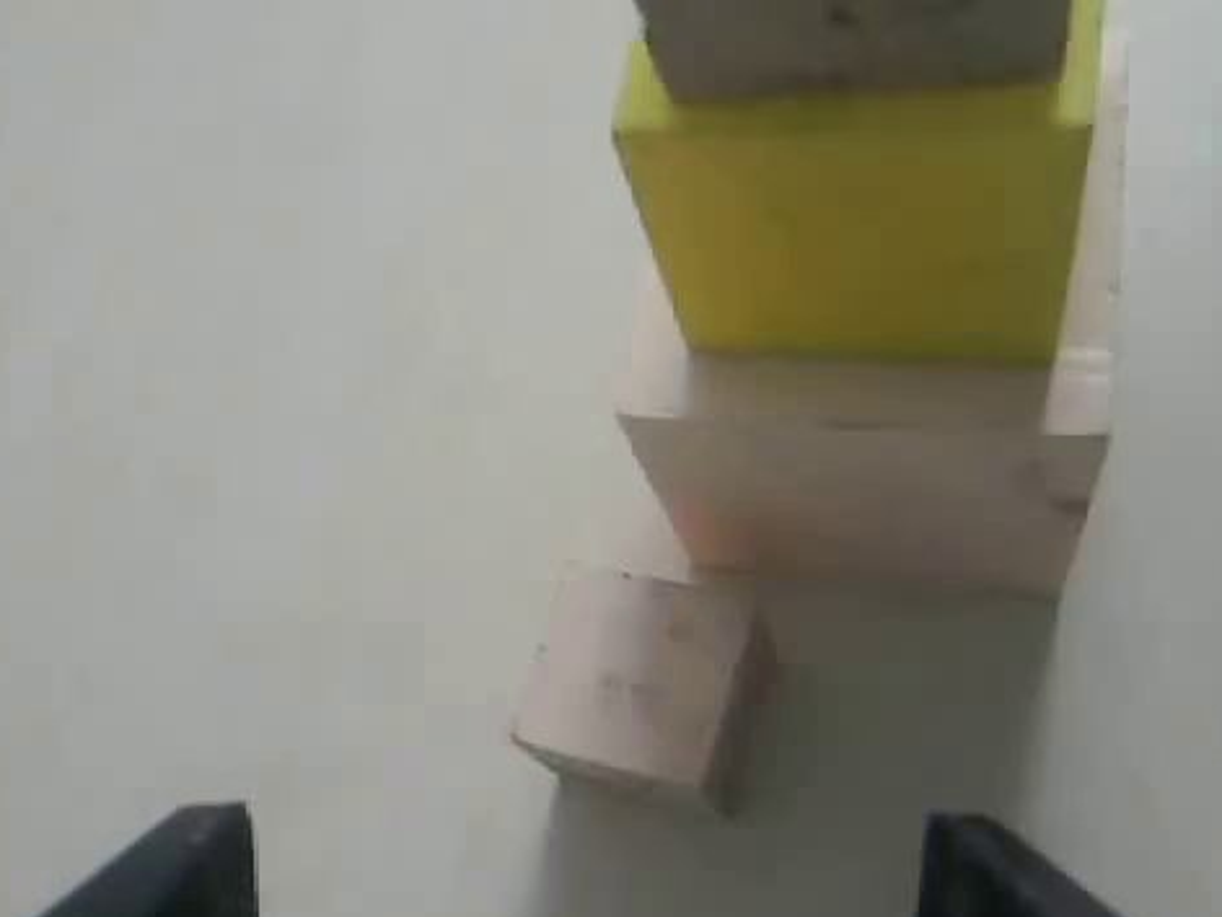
What would you say the width of the small cube seen at (651, 672) is, in millimetres?
Answer:
Best guess: 43 millimetres.
Which would the camera see as farther away: the yellow cube seen at (853, 221) or the small cube seen at (651, 672)?
Answer:
The small cube.
